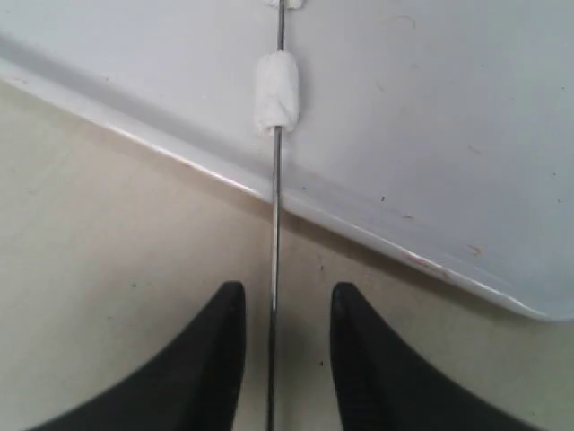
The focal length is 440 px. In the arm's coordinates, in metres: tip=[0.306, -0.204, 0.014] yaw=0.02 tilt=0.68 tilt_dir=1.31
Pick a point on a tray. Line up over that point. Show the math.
Tray: at (429, 152)
Spot straight below the gripper: (273, 315)
Gap right in the picture ≈ 0.060 m
Gap up in the picture ≈ 0.061 m
Picture right, in the arm's axes = (cos(yaw), sin(yaw)) = (cos(0.02), sin(0.02)) = (1.000, 0.020)
Picture up, in the arm's axes = (-sin(yaw), cos(yaw)) = (-0.020, 1.000)
Move = gap right · picture right + gap up · picture up = 0.060 · (1.000, 0.020) + 0.061 · (-0.020, 1.000) = (0.059, 0.062) m
Goal = tip + move = (0.306, -0.204) + (0.059, 0.062) = (0.365, -0.142) m
Distance to move = √(0.059² + 0.062²) = 0.086 m
Lined up to begin with (within 0.02 m)? 0.086 ≥ 0.02, so no
